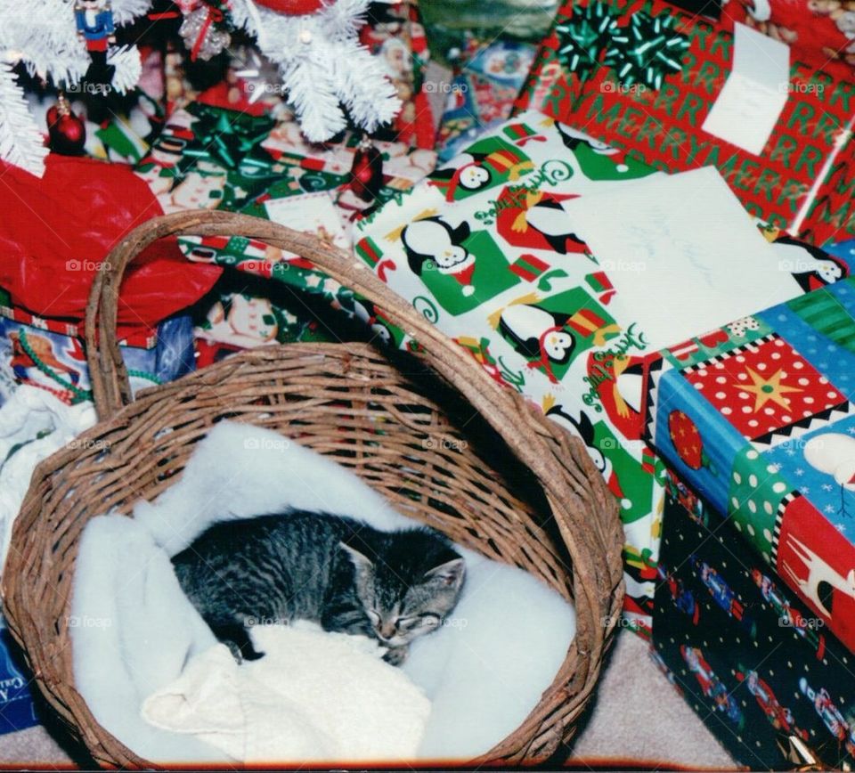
the white blanket @ (171, 632) vs the gift box @ (267, 177) nearer camera:
The white blanket
depth reading for the white paper card @ (680, 254):
116.7 cm
point (722, 268) distance from viewpoint:
114.9 cm
point (209, 642) observed depth:
117.8 cm
true distance the white blanket @ (171, 632) to the white paper card @ (680, 254):
50.4 cm
viewer distance to point (458, 416):
123.2 cm
point (833, 278) z distance from camera:
113.0 cm
the gift box @ (267, 177) to point (458, 416) straight line:
31.6 cm
